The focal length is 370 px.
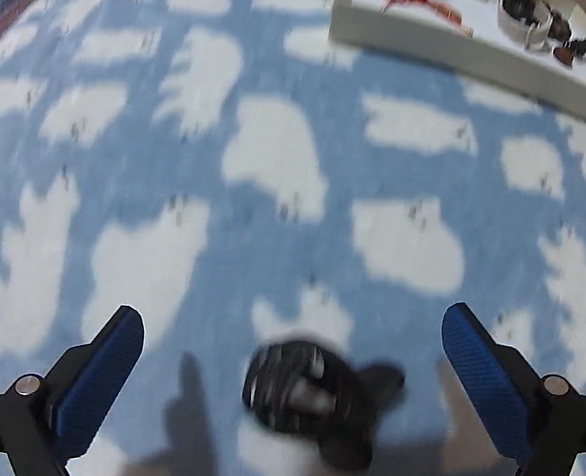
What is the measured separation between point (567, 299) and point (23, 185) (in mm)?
312

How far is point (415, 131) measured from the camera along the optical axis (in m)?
0.203

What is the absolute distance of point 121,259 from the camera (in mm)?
155

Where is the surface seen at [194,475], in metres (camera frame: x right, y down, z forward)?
(-0.038, 0.095, 0.119)

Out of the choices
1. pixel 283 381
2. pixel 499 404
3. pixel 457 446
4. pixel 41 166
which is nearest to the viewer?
pixel 499 404

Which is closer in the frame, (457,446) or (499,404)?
(499,404)

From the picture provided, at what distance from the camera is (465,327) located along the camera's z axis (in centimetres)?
9.8

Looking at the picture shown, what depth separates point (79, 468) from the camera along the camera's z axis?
0.112 metres

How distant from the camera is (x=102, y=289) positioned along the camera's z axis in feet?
0.484

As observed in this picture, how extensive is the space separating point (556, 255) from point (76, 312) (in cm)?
25.2

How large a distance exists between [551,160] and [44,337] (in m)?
0.317

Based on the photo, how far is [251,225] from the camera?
16.8 cm

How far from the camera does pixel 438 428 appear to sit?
132 millimetres

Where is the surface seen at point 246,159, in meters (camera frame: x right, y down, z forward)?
(-0.024, -0.040, 0.184)

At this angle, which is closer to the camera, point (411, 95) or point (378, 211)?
point (378, 211)

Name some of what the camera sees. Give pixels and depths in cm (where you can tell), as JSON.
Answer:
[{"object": "black hair tie", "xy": [314, 401]}, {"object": "white tray", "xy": [486, 57], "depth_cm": 21.4}]

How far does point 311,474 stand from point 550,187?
0.706 ft

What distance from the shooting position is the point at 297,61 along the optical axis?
22.2 cm
